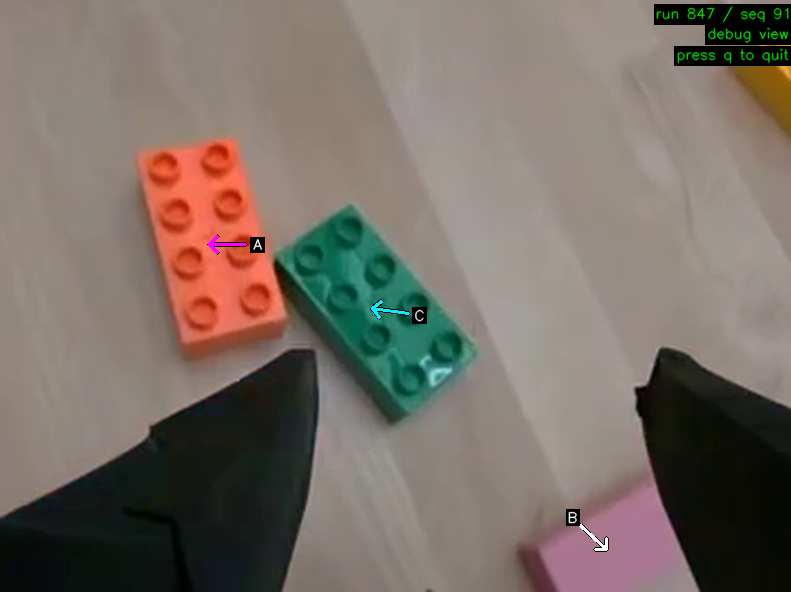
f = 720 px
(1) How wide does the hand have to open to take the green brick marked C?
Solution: 3.4 cm
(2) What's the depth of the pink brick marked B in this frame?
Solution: 21.9 cm
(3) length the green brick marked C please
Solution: 6.4 cm
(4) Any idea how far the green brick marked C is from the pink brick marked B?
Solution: 10.2 cm
